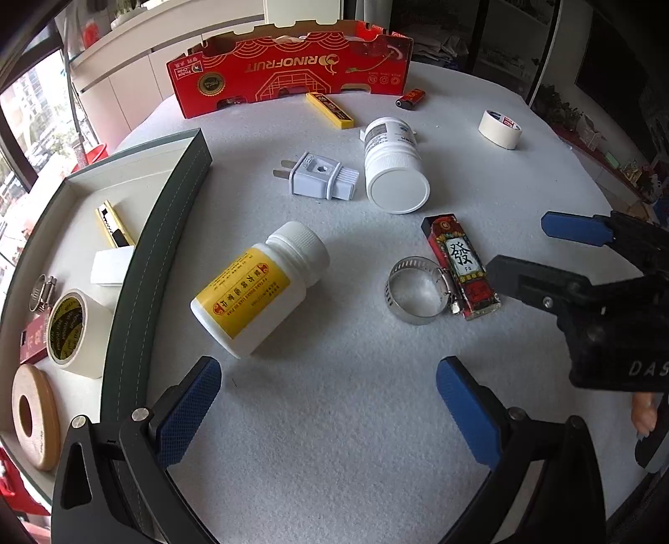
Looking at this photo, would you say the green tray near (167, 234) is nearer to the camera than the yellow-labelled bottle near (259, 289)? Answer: No
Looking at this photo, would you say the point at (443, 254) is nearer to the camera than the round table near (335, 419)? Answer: No
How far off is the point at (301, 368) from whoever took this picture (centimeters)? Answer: Around 11.7 centimeters
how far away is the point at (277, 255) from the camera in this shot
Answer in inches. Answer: Around 4.1 inches
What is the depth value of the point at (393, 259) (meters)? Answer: Around 0.144 meters
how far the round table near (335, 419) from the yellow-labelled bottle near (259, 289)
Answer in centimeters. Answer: Around 6.7 centimeters
